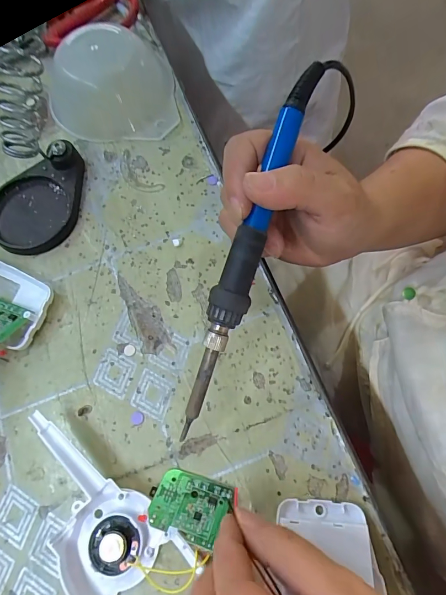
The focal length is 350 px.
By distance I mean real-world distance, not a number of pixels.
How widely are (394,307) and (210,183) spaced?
18.5cm

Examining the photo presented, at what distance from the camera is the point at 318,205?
177 mm

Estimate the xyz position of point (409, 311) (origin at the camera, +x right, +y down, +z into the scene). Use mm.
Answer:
(155, 12, 295)

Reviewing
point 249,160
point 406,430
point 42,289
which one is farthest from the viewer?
point 406,430

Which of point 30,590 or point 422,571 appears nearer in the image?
point 30,590

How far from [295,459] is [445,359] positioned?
147 millimetres

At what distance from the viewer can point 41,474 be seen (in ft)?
0.728

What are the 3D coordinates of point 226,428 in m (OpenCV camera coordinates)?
(0.002, 0.082, 0.224)

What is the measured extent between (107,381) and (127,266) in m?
0.084

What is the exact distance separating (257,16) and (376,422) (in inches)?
15.59

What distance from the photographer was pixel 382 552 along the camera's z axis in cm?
20.0

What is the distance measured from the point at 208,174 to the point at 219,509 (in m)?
0.236

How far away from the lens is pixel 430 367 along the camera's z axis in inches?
10.69

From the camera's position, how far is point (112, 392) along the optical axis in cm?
23.5

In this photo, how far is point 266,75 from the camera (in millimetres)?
407

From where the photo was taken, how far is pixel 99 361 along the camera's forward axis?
0.243 meters

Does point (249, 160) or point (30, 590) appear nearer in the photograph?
point (249, 160)

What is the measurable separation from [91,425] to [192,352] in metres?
0.080

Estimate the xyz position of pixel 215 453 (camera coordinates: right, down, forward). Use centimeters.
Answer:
(-0.5, 9.7, 22.0)

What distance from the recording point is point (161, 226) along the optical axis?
10.77 inches

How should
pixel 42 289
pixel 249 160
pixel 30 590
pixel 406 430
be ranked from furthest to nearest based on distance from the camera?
pixel 406 430 → pixel 42 289 → pixel 30 590 → pixel 249 160

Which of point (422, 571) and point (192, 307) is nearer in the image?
point (192, 307)

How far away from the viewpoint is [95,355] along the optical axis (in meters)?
0.244
